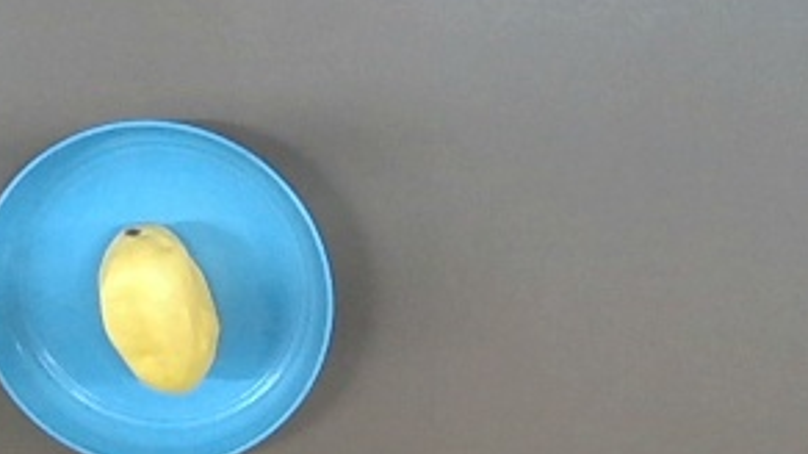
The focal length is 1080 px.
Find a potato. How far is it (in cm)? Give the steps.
Pixel: (156, 311)
Edge pixels: (122, 234), (192, 387)
Size in pixels = √((192 - 122)² + (387 - 234)²) = 168 px
True size ≈ 8.7 cm
Distance from the camera = focal length · true size / size in pixels = 1080 · 8.7 / 168 = 55.9 cm
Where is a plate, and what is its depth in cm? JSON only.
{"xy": [37, 308], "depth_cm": 59.9}
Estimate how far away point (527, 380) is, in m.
0.60
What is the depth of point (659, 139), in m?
0.58
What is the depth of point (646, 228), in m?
0.59
